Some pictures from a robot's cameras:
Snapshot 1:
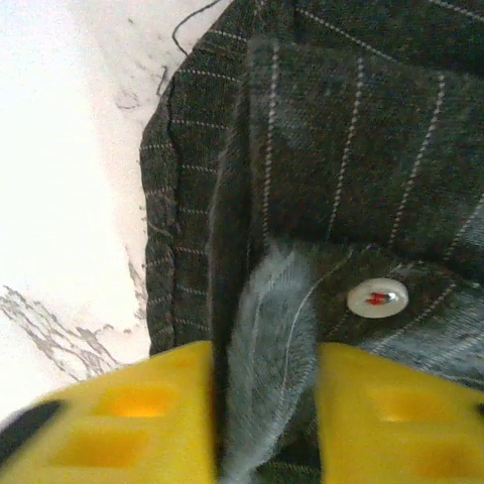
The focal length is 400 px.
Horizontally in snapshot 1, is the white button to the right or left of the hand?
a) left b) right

b

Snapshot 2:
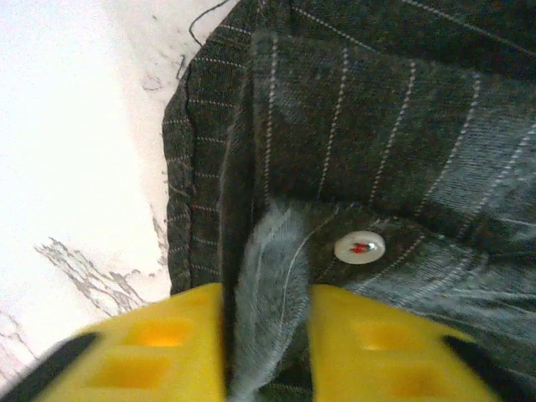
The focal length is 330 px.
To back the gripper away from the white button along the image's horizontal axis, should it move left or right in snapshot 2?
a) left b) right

a

